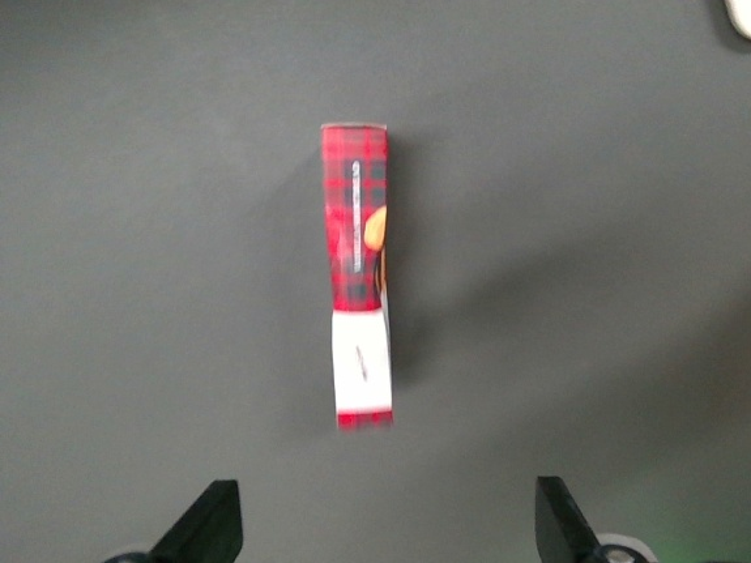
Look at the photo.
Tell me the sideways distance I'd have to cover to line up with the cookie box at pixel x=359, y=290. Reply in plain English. Should be 2.8 cm left.
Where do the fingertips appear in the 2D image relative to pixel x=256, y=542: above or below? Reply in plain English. In the 2D image, the fingertips are above pixel x=256, y=542.
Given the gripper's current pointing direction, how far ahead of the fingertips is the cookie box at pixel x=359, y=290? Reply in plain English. That'd be 18.4 cm.
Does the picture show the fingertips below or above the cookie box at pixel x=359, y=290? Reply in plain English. In the picture, the fingertips are below the cookie box at pixel x=359, y=290.
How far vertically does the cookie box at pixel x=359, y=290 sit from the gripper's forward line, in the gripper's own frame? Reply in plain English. 4.1 cm up relative to the gripper axis.
